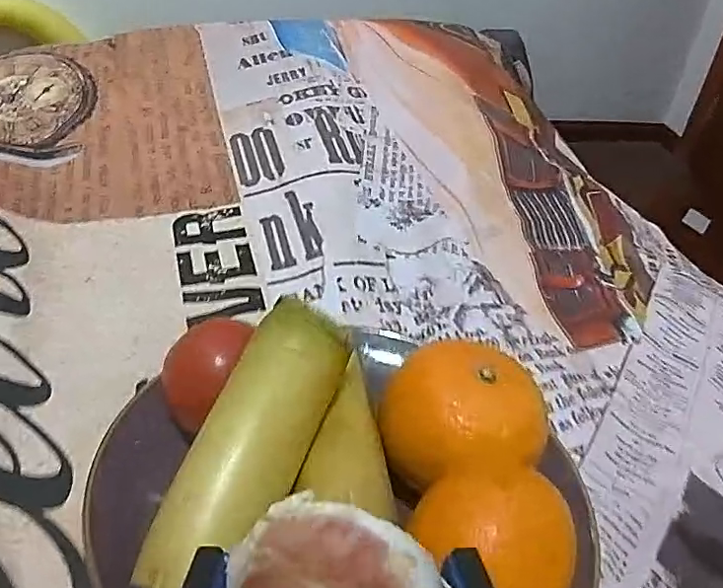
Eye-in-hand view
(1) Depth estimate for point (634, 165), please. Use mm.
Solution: 1884 millimeters.
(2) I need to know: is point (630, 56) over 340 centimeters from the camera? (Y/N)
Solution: N.
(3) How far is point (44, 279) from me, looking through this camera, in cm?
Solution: 29.1 centimeters.
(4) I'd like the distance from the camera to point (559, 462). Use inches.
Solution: 9.7 inches.
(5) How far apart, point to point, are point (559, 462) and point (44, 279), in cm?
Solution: 27.0 centimeters.
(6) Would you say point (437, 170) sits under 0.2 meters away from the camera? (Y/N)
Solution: N.
